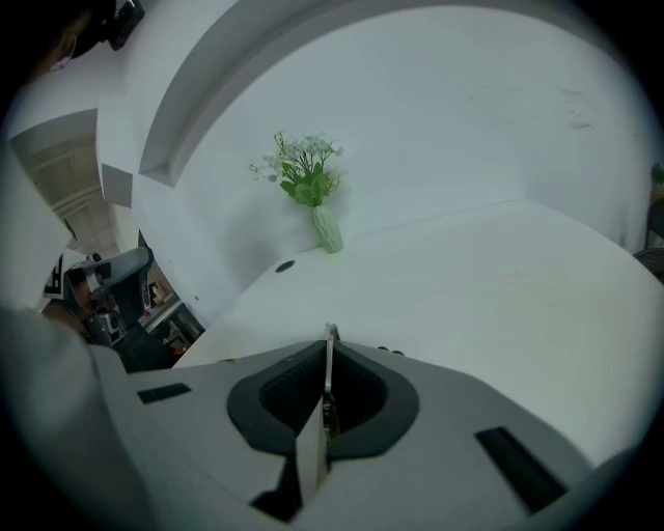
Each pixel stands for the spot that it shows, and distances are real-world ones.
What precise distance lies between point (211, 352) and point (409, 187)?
0.560 m

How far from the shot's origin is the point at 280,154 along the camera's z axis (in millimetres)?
233

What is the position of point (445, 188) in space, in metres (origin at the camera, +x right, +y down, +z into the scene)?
(0.268, -0.181, 0.300)

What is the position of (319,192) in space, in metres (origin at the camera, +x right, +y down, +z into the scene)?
(-0.028, -0.157, 0.319)

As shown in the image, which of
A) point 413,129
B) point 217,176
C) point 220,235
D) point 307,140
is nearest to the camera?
point 307,140

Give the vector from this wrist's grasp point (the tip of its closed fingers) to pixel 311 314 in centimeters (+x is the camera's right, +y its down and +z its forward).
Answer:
(-2.5, 2.6, 13.2)

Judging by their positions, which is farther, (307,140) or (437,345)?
(307,140)

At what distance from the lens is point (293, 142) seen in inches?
8.69

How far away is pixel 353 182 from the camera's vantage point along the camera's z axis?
365 millimetres

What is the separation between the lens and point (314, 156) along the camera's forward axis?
27.3 centimetres

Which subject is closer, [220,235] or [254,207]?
[254,207]

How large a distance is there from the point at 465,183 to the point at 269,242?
622 millimetres

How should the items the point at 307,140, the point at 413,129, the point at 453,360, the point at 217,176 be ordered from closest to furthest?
1. the point at 453,360
2. the point at 307,140
3. the point at 413,129
4. the point at 217,176

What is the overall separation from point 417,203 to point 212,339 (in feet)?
1.874

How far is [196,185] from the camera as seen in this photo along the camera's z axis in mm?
528

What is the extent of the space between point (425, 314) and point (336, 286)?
15.5cm

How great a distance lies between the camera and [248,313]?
0.315 meters

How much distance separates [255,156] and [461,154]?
55.4 cm

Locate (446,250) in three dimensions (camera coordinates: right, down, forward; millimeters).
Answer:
(193, -24, 229)

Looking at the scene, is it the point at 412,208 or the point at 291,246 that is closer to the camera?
the point at 412,208

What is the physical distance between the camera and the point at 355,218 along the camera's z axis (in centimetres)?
41.3

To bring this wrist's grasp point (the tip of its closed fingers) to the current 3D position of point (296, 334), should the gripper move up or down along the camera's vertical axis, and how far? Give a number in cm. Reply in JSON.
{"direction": "down", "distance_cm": 4.9}

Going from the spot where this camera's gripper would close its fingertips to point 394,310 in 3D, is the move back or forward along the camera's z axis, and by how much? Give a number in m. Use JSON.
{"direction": "forward", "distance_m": 0.075}

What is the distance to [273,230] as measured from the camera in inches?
20.58

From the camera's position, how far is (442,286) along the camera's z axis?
0.582 ft

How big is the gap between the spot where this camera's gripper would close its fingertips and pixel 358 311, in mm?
109

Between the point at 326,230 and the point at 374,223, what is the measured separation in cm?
13.4
